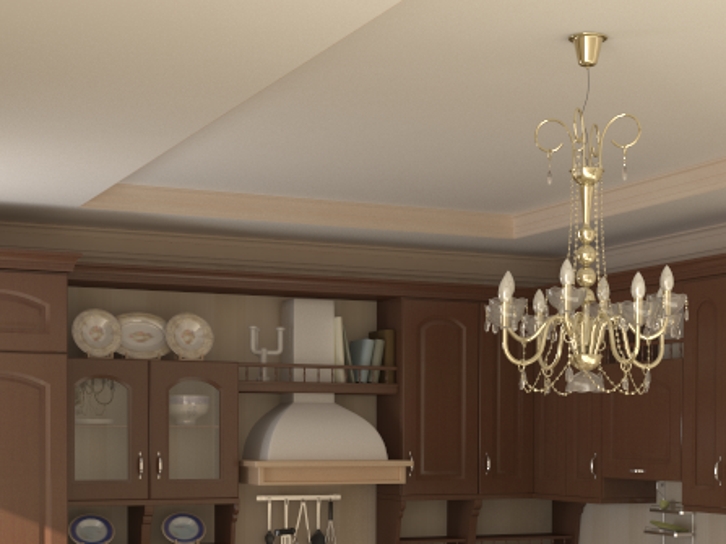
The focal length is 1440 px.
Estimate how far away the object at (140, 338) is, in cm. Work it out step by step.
Edge pixels: (117, 349), (169, 349)
Physical span ≈ 22.9 cm
Span in the image = 169 − 117 = 52 px
Depth = focal length × physical span ÷ span in the image = 1440 × 22.9 ÷ 52 = 634.2 cm
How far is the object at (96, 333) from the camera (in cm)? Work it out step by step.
Edge pixels: (71, 333), (121, 333)
Physical span ≈ 21.5 cm
Span in the image = 121 − 71 = 50 px
Depth = focal length × physical span ÷ span in the image = 1440 × 21.5 ÷ 50 = 619.2 cm
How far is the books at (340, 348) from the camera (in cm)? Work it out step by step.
Edge pixels: (340, 315), (342, 383)
Physical span ≈ 31.5 cm
Span in the image = √((342 − 340)² + (383 − 315)²) = 68 px
Depth = focal length × physical span ÷ span in the image = 1440 × 31.5 ÷ 68 = 667.1 cm
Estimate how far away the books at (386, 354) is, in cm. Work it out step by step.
Edge pixels: (381, 328), (386, 383)
Physical span ≈ 25.9 cm
Span in the image = √((386 − 381)² + (383 − 328)²) = 55 px
Depth = focal length × physical span ÷ span in the image = 1440 × 25.9 ÷ 55 = 678.1 cm
